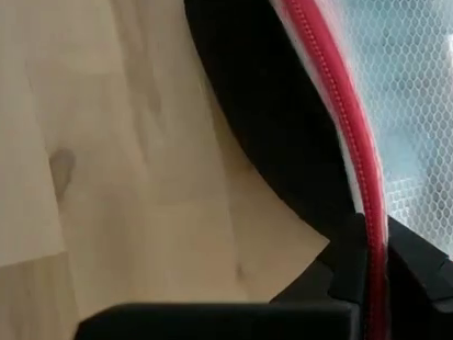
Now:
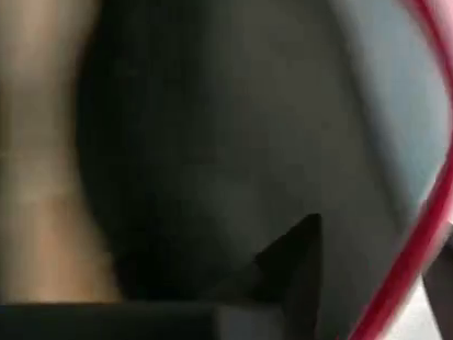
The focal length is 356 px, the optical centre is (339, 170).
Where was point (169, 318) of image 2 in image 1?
on the gripper
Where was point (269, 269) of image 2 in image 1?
on the gripper
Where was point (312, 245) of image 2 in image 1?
on the gripper
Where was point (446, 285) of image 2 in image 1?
on the gripper
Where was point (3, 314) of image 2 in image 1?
on the gripper
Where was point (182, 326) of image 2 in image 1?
on the gripper
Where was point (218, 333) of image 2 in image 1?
on the gripper
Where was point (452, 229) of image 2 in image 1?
on the gripper
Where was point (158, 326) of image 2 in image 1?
on the gripper
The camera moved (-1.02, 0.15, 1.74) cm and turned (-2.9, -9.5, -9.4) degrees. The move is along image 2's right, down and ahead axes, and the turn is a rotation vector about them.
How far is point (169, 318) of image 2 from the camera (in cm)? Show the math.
In image 1: it moves with the camera, so can't triangulate
Depth by eye ≈ 3.4 cm
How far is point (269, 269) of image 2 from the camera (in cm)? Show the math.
In image 1: it moves with the camera, so can't triangulate
Depth by eye ≈ 6.9 cm
